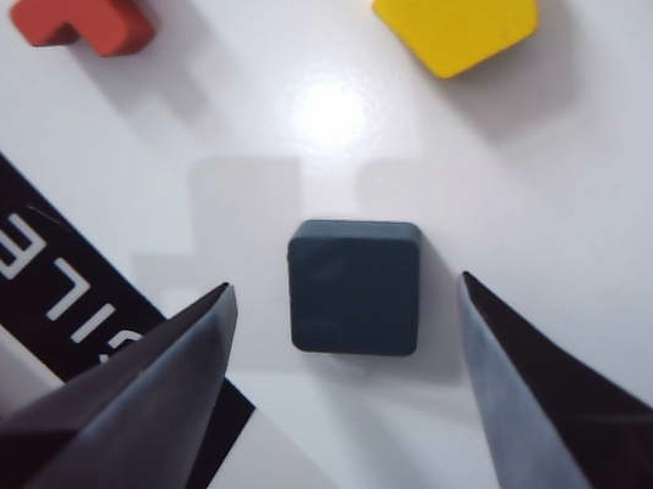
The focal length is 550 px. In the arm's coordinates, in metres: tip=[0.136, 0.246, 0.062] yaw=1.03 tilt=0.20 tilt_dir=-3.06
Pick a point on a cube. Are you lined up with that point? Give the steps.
Cube: pixel (353, 284)
Going straight down, the gripper lands at: (344, 293)
Offset right in the image: about 0.002 m
Offset up in the image: about 0.004 m
Image right, in the arm's axes = (cos(yaw), sin(yaw)) = (cos(1.03), sin(1.03)) = (0.515, 0.857)
Image up, in the arm's axes = (-sin(yaw), cos(yaw)) = (-0.857, 0.515)
Move = offset right * image right + offset up * image up = 0.002 * (0.515, 0.857) + 0.004 * (-0.857, 0.515) = (-0.002, 0.004) m
New position = tip + move = (0.136, 0.246) + (-0.002, 0.004) = (0.134, 0.250) m
Distance to move = sqrt((-0.002)^2 + 0.004^2) = 0.004 m
Lined up (within 0.02 m)? 0.004 < 0.02, so yes
